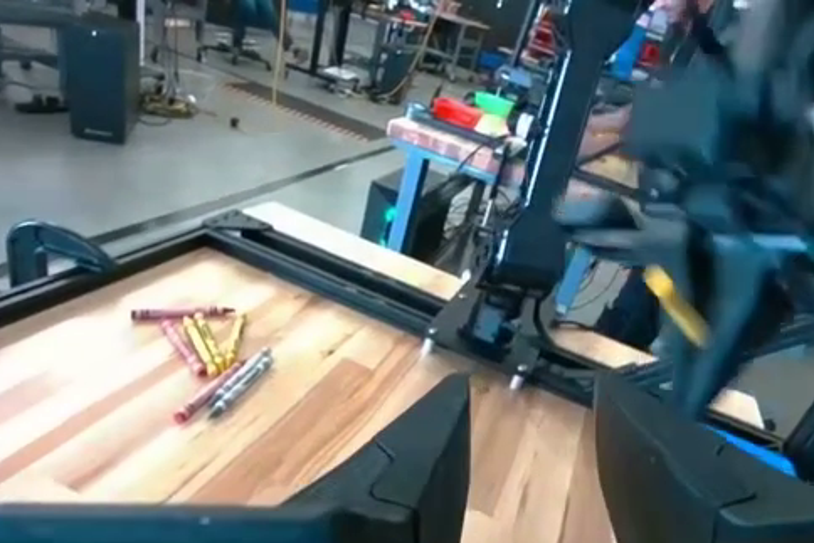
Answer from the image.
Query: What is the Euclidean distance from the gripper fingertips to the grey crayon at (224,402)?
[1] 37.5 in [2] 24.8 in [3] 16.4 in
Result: 3
